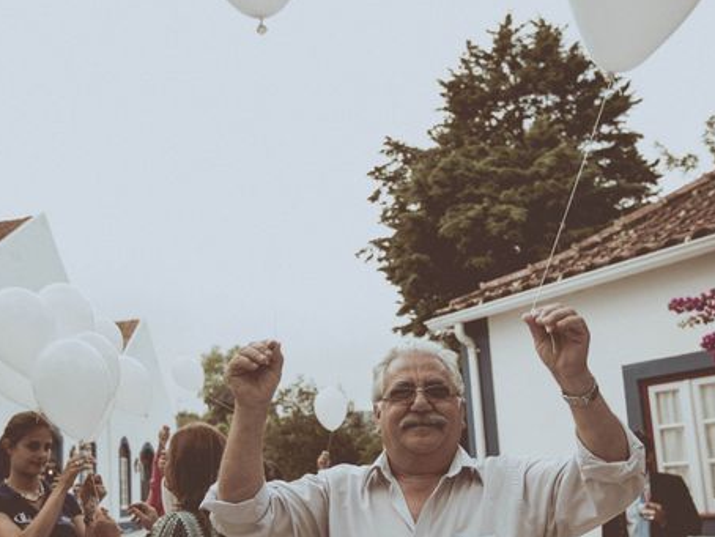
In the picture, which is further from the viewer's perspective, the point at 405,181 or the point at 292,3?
the point at 405,181

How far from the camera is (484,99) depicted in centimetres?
1958

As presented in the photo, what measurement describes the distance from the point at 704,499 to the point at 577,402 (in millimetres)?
5327

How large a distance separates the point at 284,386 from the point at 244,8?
28680 mm

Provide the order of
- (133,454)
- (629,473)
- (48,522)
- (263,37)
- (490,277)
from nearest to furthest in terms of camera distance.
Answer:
(629,473) < (263,37) < (48,522) < (490,277) < (133,454)

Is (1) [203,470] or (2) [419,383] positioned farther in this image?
(1) [203,470]

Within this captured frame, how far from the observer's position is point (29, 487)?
363cm

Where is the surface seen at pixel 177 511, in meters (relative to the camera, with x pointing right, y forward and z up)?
(-0.65, 2.84, -0.87)

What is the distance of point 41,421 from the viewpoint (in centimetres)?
374

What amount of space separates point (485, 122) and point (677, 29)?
17015 mm

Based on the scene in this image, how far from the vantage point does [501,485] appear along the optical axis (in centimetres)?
206

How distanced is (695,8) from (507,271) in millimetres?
14556

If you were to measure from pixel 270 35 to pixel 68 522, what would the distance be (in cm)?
239

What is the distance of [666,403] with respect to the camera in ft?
22.5

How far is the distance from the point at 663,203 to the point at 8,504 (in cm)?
740

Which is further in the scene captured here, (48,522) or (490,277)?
(490,277)

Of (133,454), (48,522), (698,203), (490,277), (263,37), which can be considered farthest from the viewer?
(133,454)

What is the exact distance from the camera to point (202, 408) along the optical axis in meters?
53.9

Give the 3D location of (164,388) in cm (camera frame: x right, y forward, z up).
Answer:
(-654, 2703, -406)

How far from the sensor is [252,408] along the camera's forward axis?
196cm

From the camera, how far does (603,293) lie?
7457 millimetres

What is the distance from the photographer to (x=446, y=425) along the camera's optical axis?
2.10 m

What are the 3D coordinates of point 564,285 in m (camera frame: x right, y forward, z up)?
(1.98, 7.61, -0.17)
